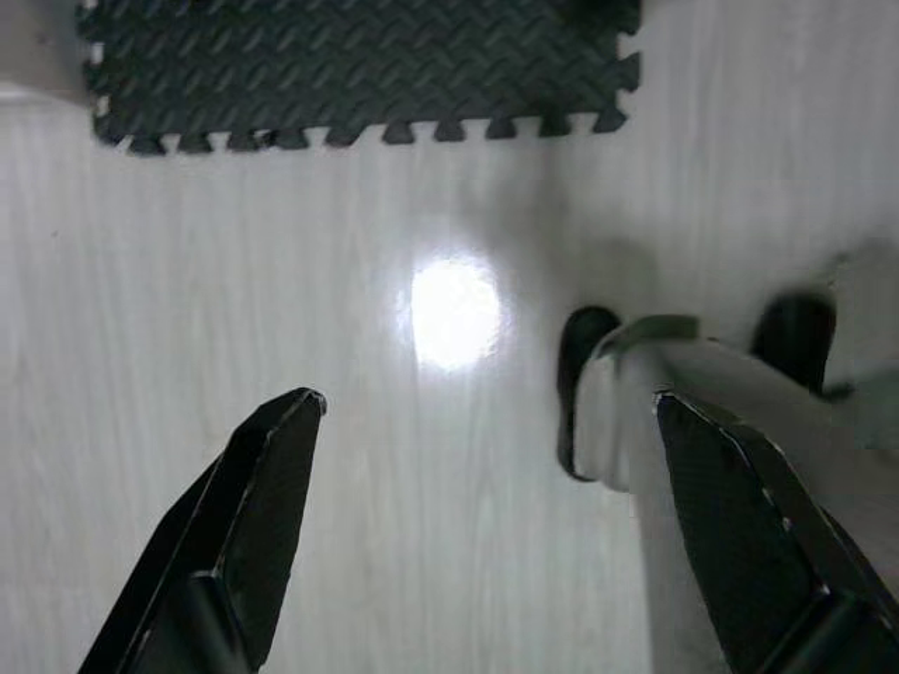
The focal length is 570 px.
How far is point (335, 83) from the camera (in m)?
0.595
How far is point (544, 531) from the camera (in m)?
0.704
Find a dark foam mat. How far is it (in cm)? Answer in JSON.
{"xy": [350, 62], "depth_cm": 58.5}
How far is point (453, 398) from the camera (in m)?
0.668
